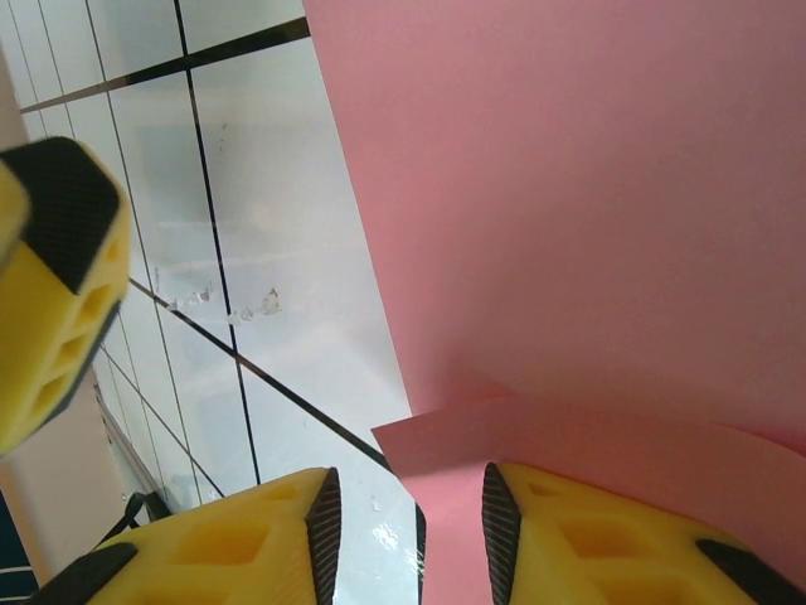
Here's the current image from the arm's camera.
side-to-side offset of the pink paper at 726,478 from fingertips
[a] 4 centimetres to the right
[b] 4 centimetres to the left
a

Suppose you drive the end effector forward by 9 centimetres. Would you still come up short of the white tile at 286,213?
[a] Yes
[b] No
b

To get my fingers lined up with the white tile at 286,213, which way and how far do I move sideways?
[a] 3 centimetres to the left
[b] 3 centimetres to the right
a

